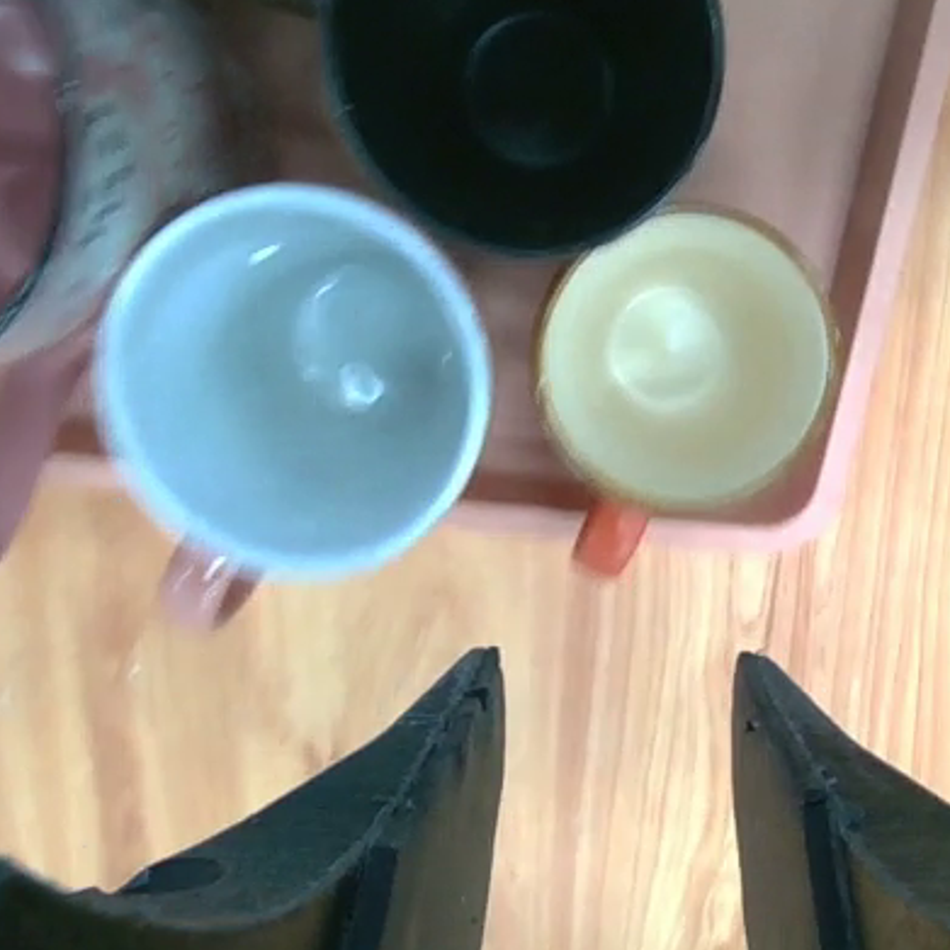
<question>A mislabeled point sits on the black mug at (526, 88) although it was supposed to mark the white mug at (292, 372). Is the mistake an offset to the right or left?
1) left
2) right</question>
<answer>2</answer>
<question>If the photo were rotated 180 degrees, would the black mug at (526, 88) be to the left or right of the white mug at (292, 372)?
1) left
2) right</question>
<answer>1</answer>
